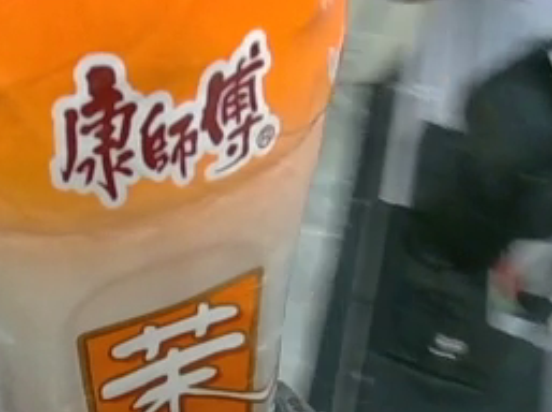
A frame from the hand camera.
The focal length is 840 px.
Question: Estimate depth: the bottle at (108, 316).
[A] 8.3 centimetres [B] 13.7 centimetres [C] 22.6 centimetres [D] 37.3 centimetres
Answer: [A]

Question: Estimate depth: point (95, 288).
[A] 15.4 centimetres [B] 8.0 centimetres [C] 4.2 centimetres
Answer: [B]

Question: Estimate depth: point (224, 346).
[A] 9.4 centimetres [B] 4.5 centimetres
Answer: [A]

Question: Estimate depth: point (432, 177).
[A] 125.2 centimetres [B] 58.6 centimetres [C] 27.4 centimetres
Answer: [B]

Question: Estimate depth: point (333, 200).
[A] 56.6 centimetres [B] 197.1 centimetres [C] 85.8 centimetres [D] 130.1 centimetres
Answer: [A]

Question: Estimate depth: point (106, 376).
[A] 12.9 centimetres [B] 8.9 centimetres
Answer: [B]

